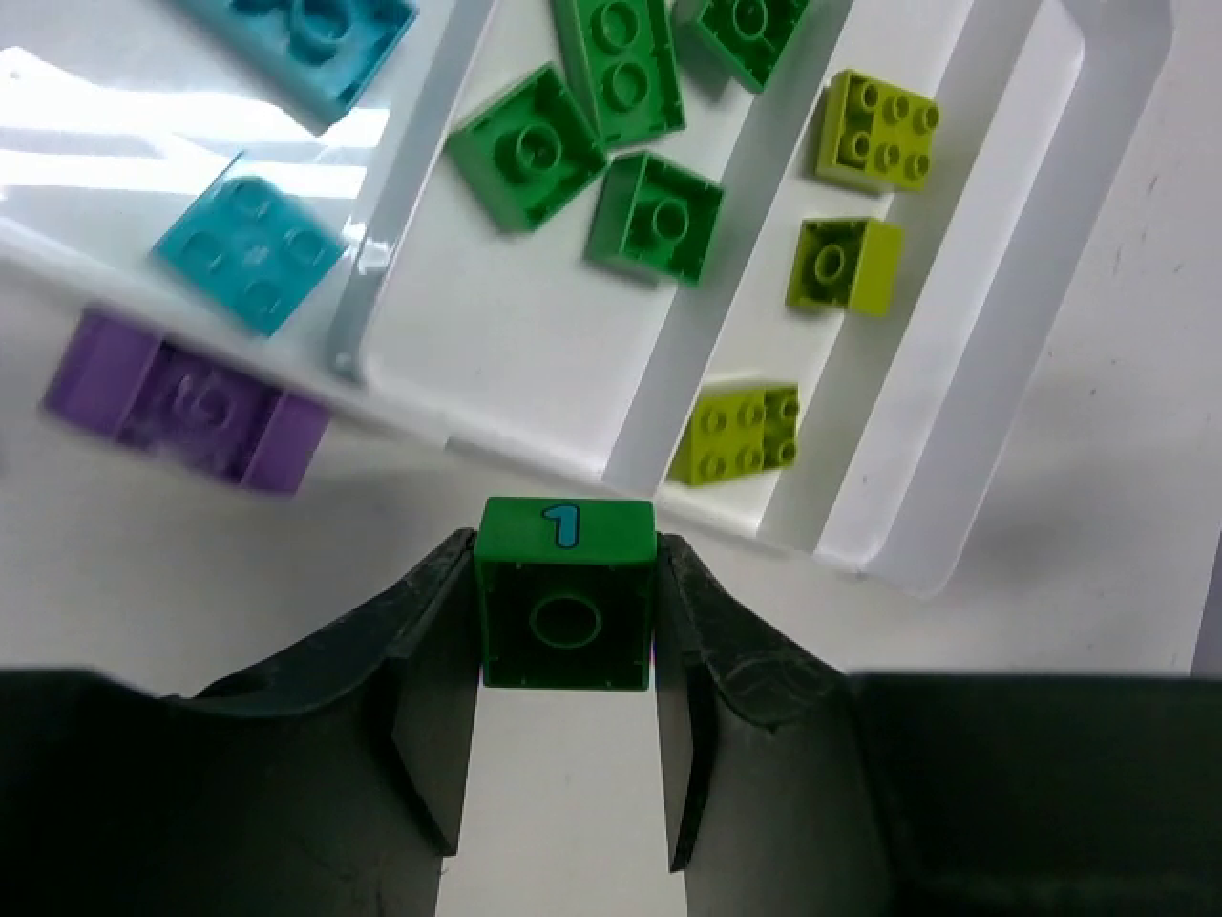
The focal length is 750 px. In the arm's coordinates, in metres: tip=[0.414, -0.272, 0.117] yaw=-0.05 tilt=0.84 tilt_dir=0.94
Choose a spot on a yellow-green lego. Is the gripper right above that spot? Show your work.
Yellow-green lego: pixel (875, 138)
Where the gripper would land: (569, 550)
Error right in the picture ≈ 0.158 m
Error up in the picture ≈ 0.104 m
Picture right, in the arm's axes = (cos(yaw), sin(yaw)) = (cos(-0.05), sin(-0.05)) = (0.999, -0.050)
Picture up, in the arm's axes = (-sin(yaw), cos(yaw)) = (0.050, 0.999)
Move = error right × picture right + error up × picture up = 0.158 × (0.999, -0.050) + 0.104 × (0.050, 0.999) = (0.163, 0.096) m
Target = tip + move = (0.414, -0.272) + (0.163, 0.096) = (0.577, -0.176) m
Length of the move = √(0.163² + 0.096²) = 0.189 m
Lined up (within 0.02 m)? 0.189 ≥ 0.02, so no
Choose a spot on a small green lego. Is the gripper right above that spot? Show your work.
Small green lego: pixel (655, 220)
Where the gripper would land: (569, 550)
Error right in the picture ≈ 0.070 m
Error up in the picture ≈ 0.073 m
Picture right, in the arm's axes = (cos(yaw), sin(yaw)) = (cos(-0.05), sin(-0.05)) = (0.999, -0.050)
Picture up, in the arm's axes = (-sin(yaw), cos(yaw)) = (0.050, 0.999)
Move = error right × picture right + error up × picture up = 0.070 × (0.999, -0.050) + 0.073 × (0.050, 0.999) = (0.074, 0.069) m
Target = tip + move = (0.414, -0.272) + (0.074, 0.069) = (0.488, -0.203) m
Length of the move = √(0.074² + 0.069²) = 0.101 m
Lined up (within 0.02 m)? 0.101 ≥ 0.02, so no
